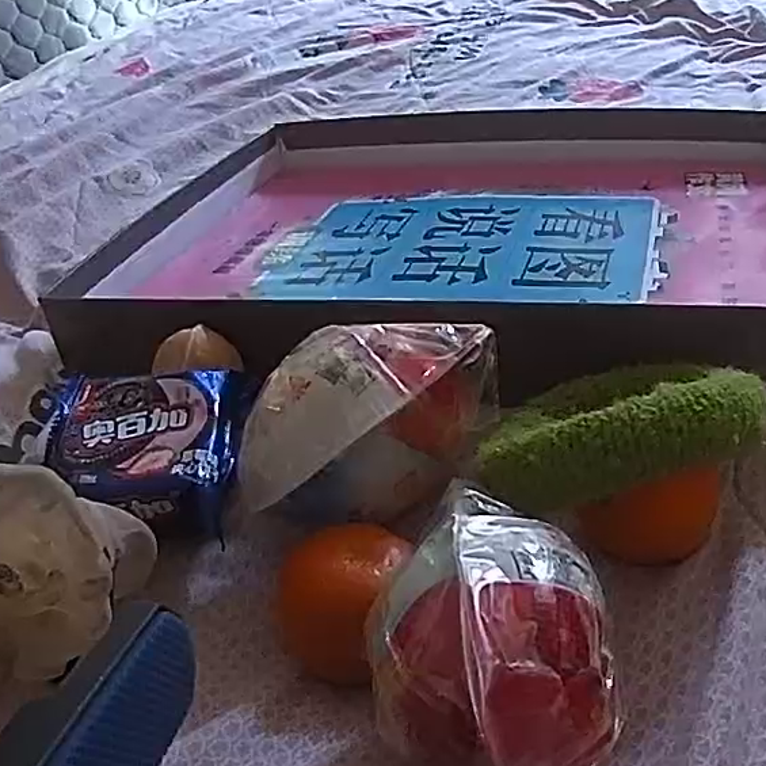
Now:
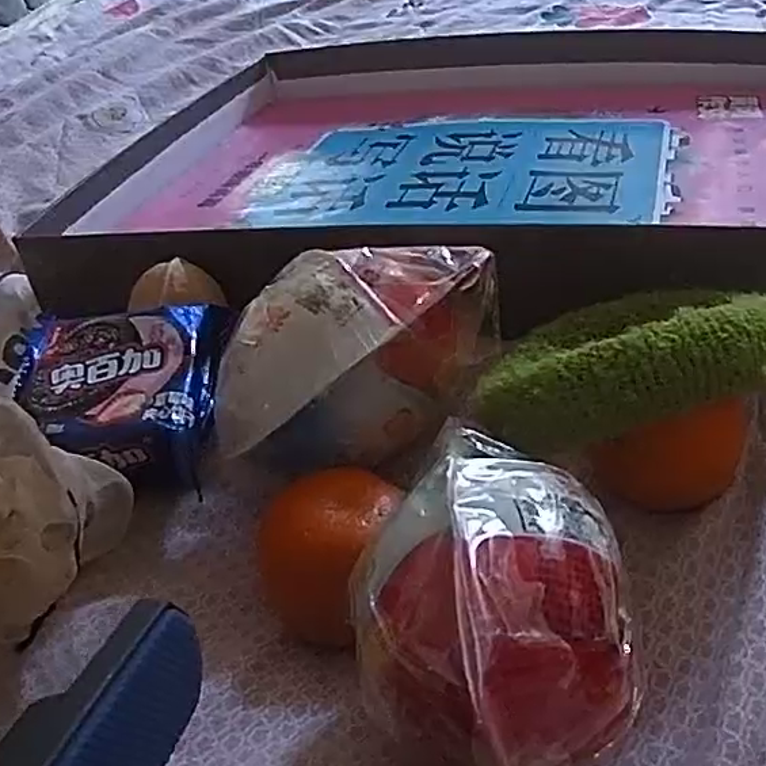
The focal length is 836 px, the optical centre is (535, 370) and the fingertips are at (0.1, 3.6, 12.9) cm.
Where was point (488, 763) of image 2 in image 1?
out of view
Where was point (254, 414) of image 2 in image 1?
[276, 473]
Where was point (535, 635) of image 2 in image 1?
[529, 666]
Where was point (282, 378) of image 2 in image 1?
[302, 442]
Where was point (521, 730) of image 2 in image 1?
[516, 747]
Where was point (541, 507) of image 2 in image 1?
[535, 558]
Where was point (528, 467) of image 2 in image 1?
[523, 523]
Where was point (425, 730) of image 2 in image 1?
[431, 751]
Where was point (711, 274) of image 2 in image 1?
[690, 349]
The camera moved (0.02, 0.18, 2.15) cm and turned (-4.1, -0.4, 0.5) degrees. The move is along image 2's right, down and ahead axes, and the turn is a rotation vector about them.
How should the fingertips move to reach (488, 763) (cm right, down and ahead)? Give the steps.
In image 1: out of view, so can't triangulate
Depth by eye ≈ 10.9 cm
Right of the camera ≈ -0.7 cm
Down from the camera ≈ 5.6 cm
From the fingertips = (right, down, depth) - fingertips = (-0.7, 5.6, 10.9) - (0.1, 3.6, 12.9) = (-0.8, 2.0, -2.0) cm
Is that point where the fingertips would close? maybe
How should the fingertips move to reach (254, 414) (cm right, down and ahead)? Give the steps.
In image 1: (276, 473)
Lens distortion: small
Without the rotation = (276, 473) rotated by (4.1, 0.4, -0.5) degrees = (285, 415)
Disparity in x = 285 - 254 = 31 px
Pixels from centre = 285 - 535 = -250 px
Depth = (focal length · move right - pixels from centre · move ahead) / disparity = (836 · 0.02 - (-250) · 2.15) / 31 = (16.72 - (-537.5)) / 31 = 554.22 / 31 = 17.9 cm
Right of the camera ≈ -6.3 cm
Down from the camera ≈ 1.0 cm
From the fingertips = (right, down, depth) - fingertips = (-6.3, 1.0, 17.9) - (0.1, 3.6, 12.9) = (-6.4, -2.6, 5.0) cm
Is that point where the fingertips would close? no
